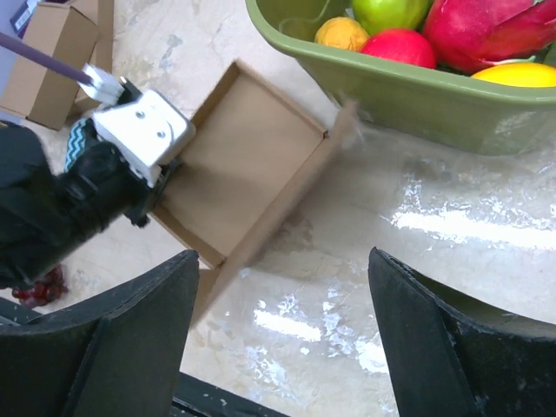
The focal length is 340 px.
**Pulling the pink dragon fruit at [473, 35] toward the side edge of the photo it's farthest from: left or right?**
Left.

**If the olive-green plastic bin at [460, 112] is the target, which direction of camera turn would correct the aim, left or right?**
Right.

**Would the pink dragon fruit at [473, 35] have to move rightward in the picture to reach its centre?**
No.

